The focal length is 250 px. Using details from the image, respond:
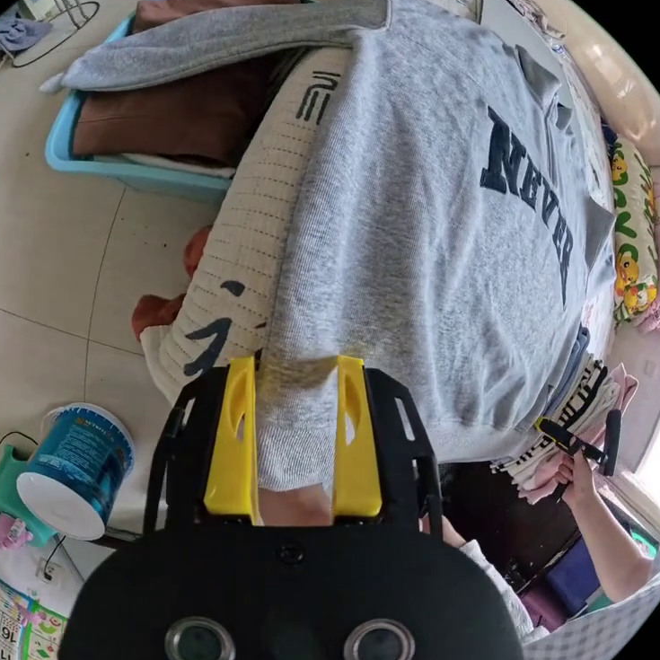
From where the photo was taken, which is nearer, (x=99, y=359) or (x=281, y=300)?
(x=281, y=300)

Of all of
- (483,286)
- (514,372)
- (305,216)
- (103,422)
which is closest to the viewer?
(305,216)

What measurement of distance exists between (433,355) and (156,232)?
2.111ft

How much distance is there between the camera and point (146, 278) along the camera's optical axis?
518mm

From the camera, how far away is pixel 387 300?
0.192 meters

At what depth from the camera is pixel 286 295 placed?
0.523ft

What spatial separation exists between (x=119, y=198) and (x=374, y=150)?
64.3 cm

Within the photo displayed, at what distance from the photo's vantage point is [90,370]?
0.492 meters

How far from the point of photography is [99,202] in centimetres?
42.1

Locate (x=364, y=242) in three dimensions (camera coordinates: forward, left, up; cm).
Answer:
(18.2, -2.6, 6.4)

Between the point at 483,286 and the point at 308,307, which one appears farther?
the point at 483,286

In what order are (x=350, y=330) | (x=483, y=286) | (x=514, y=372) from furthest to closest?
1. (x=514, y=372)
2. (x=483, y=286)
3. (x=350, y=330)

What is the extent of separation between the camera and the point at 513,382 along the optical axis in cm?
31.3

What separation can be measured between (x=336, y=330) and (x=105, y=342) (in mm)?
678

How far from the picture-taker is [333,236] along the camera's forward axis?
16.7 cm

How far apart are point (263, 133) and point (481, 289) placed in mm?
252

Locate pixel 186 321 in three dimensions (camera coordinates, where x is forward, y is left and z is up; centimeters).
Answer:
(19.0, 12.0, 0.9)

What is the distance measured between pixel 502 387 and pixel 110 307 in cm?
83.7

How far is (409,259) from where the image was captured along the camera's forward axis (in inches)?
7.58

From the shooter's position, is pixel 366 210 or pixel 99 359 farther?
pixel 99 359

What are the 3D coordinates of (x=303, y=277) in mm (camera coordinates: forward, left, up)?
(161, 17, 34)

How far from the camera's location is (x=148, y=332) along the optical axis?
23.5 centimetres

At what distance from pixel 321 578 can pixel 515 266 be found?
351 mm
